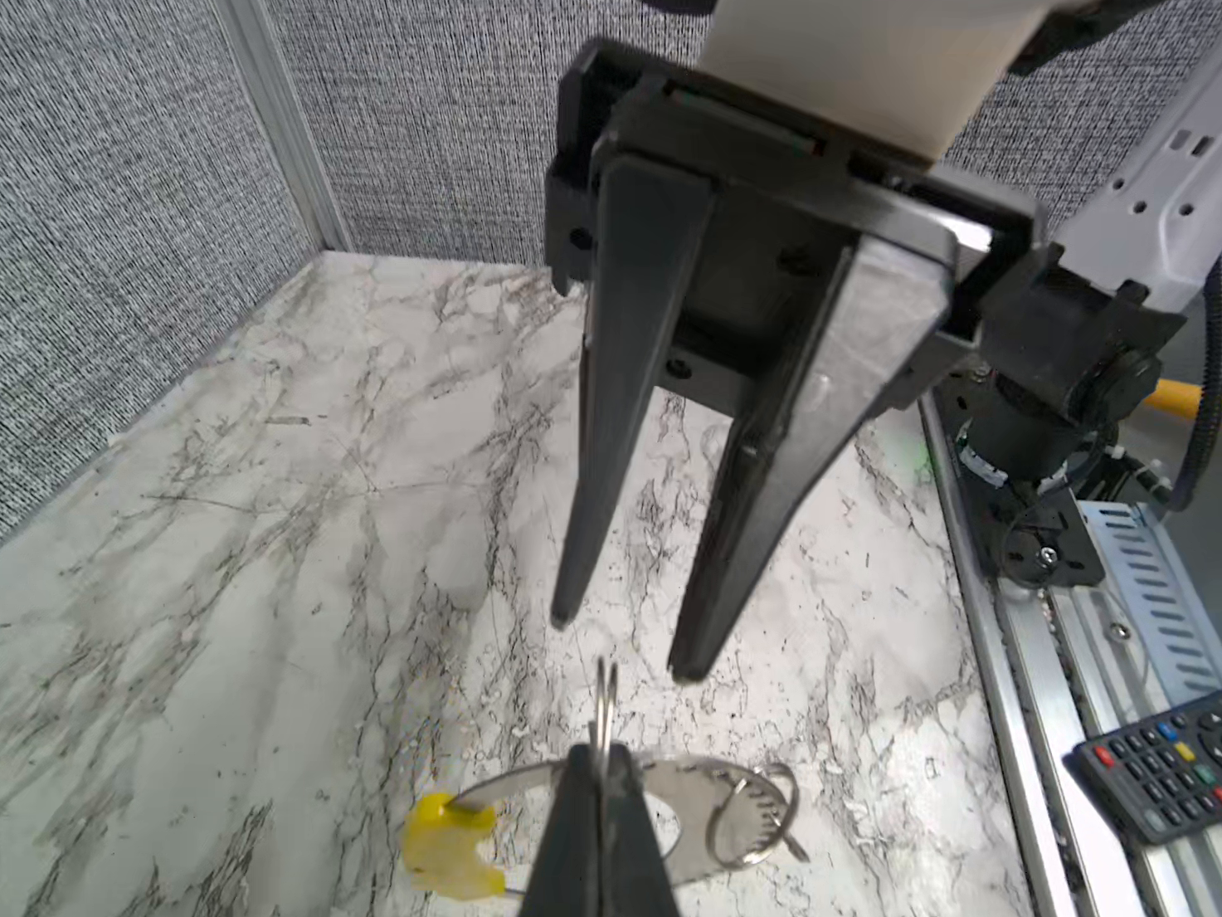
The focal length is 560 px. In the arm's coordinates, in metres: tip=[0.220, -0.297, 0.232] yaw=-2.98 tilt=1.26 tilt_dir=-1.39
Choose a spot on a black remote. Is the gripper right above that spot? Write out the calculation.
Black remote: at (1219, 775)
Spot straight below the gripper: below the image
Error right in the image ≈ 0.296 m
Error up in the image ≈ 0.058 m
Image right, in the arm's axes = (cos(yaw), sin(yaw)) = (cos(-2.98), sin(-2.98)) = (-0.987, -0.161)
Image up, in the arm's axes = (-sin(yaw), cos(yaw)) = (0.161, -0.987)
Move = error right × image right + error up × image up = 0.296 × (-0.987, -0.161) + 0.058 × (0.161, -0.987) = (-0.283, -0.105) m
Target = tip + move = (0.220, -0.297) + (-0.283, -0.105) = (-0.063, -0.402) m
Distance to move = √((-0.283)² + (-0.105)²) = 0.302 m
Lined up (within 0.02 m)? 0.302 ≥ 0.02, so no
